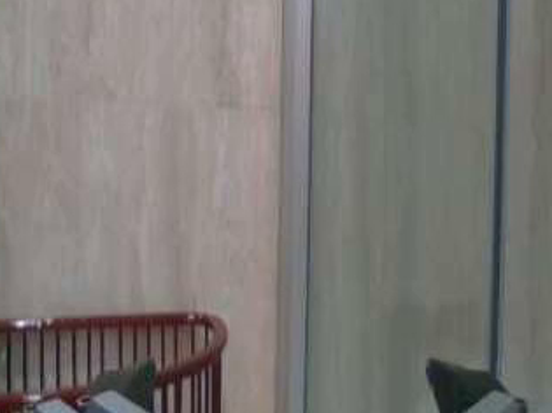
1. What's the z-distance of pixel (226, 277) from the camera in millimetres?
745 millimetres
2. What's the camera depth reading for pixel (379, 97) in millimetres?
589 millimetres
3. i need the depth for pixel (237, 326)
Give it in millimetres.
751 millimetres
